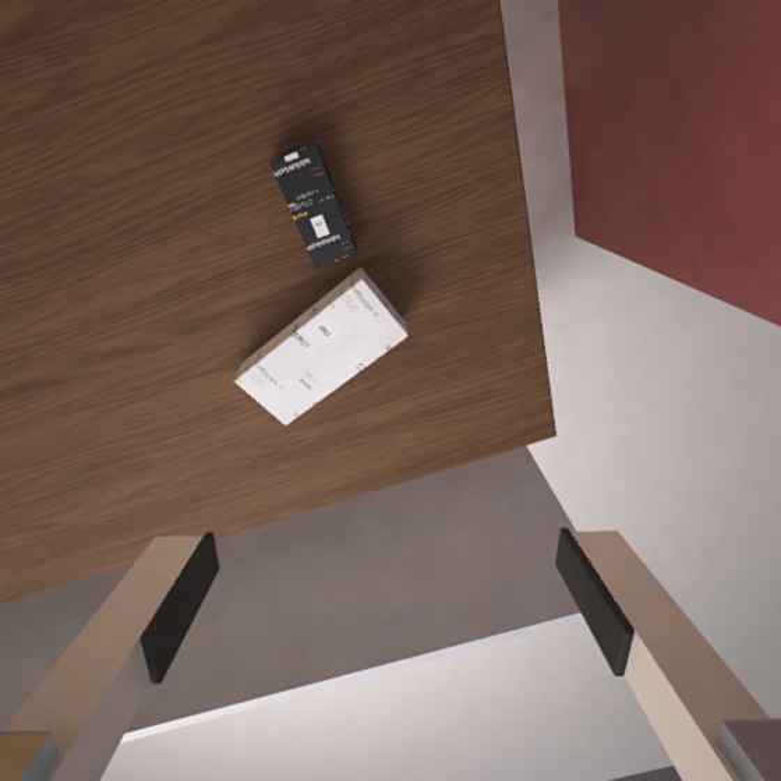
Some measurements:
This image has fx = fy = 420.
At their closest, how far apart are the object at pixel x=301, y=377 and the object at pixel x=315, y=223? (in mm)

16 millimetres

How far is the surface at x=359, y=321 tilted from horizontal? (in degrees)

0°

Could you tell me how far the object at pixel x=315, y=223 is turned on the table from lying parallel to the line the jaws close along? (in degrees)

71°

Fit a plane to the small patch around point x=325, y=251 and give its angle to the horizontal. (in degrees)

0°

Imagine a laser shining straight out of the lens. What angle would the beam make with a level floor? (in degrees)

58°

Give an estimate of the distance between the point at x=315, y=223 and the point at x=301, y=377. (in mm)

134 millimetres

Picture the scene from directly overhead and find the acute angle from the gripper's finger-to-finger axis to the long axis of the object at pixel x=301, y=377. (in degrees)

37°

